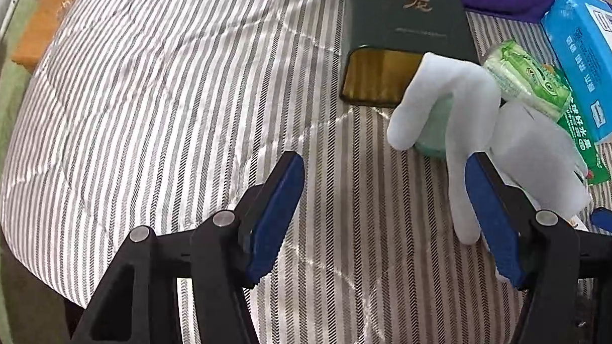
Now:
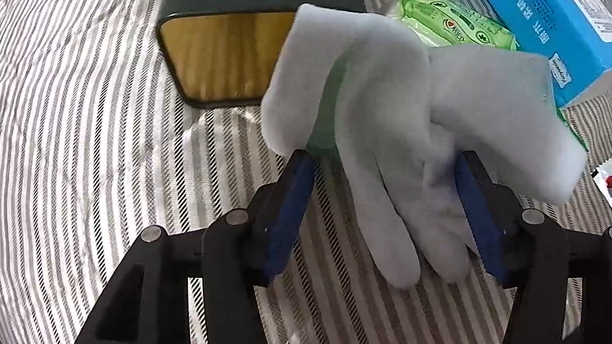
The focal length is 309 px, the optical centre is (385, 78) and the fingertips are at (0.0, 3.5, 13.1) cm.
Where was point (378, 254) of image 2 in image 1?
[459, 218]
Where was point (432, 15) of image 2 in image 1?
[520, 63]
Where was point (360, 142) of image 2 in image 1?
[458, 146]
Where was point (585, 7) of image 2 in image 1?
out of view
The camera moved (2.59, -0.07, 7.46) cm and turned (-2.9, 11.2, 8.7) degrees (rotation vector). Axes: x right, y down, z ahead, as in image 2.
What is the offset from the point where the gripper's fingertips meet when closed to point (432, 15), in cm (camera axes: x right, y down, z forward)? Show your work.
In image 1: (520, 63)
Lens distortion: small
With the camera's turn undone = (520, 63) rotated by (2.9, -11.2, -8.7) degrees = (449, 34)
Disparity in y = 34 - 15 = 19 px
Pixels from centre = 34 - 78 = -44 px
Depth = (focal length * move down - pixels from centre * move ahead) / disparity = (309 * (-0.07) - (-44) * 7.46) / 19 = (-21.63 - (-328.24)) / 19 = 306.61 / 19 = 16.1 cm
Right of the camera ≈ 2.6 cm
Down from the camera ≈ -3.4 cm
Offset = (right, down, depth) - fingertips = (2.6, -3.4, 16.1) - (0.0, 3.5, 13.1) = (2.6, -6.9, 3.0) cm
Between the fingers? no
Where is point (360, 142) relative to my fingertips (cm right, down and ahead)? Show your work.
In image 1: (458, 146)
Lens distortion: too large to triangulate
Estimated depth ≈ 11.2 cm
Right of the camera = (x - centre x) * depth / focal length = (360 - 385) * 11.2 / 309 = -0.9 cm
Down from the camera = (y - centre y) * depth / focal length = (142 - 78) * 11.2 / 309 = 2.3 cm
Offset = (right, down, depth) - fingertips = (-0.9, 2.3, 11.2) - (0.0, 3.5, 13.1) = (-0.9, -1.2, -1.9) cm
Between the fingers? maybe
